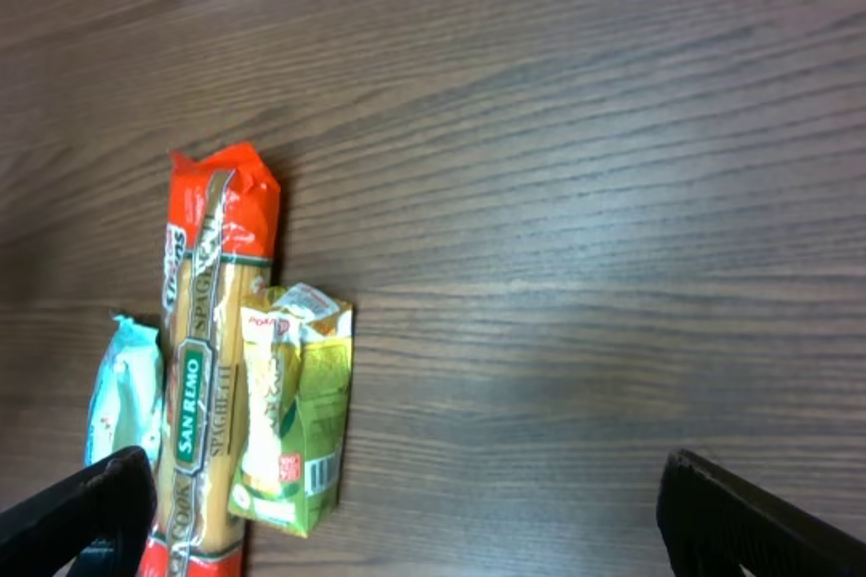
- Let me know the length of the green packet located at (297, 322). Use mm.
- about 137 mm
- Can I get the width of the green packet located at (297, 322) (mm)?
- about 59 mm
